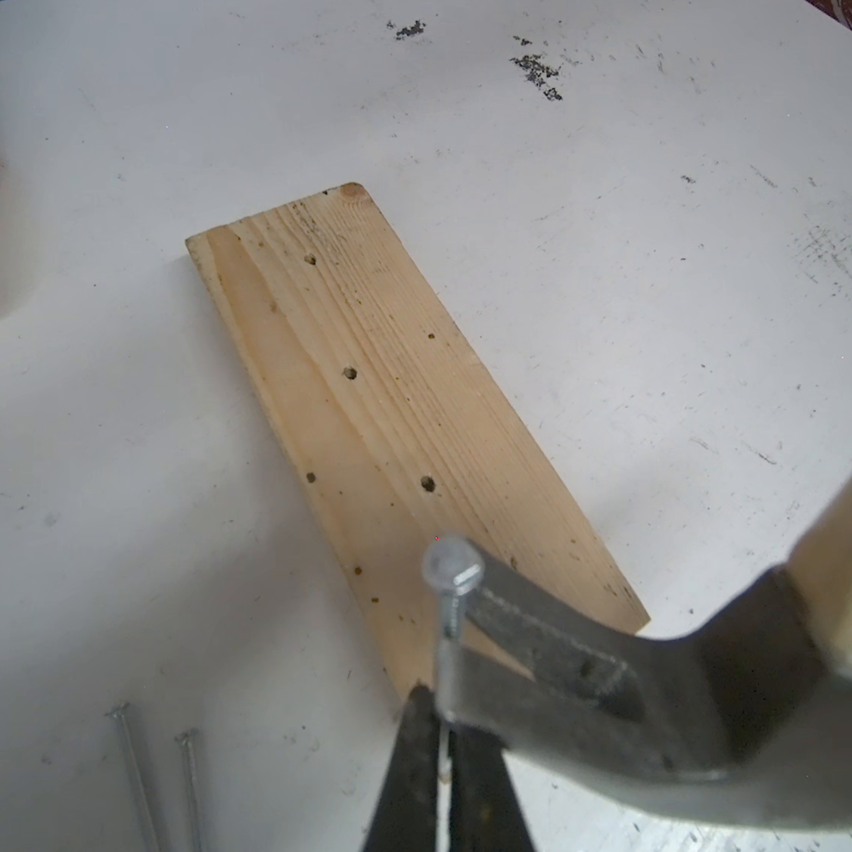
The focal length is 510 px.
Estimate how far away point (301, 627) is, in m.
0.185
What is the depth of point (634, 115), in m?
0.341
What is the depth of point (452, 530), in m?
0.165
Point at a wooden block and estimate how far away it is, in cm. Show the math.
Position in the image: (412, 449)
Opposite edges: (302, 486), (501, 392)
Apparent span = √((501 - 302)² + (486 - 392)²) = 220 px
Actual span ≈ 7.7 cm
Distance = focal length · actual span / apparent span = 510 · 7.7 / 220 = 17.9 cm
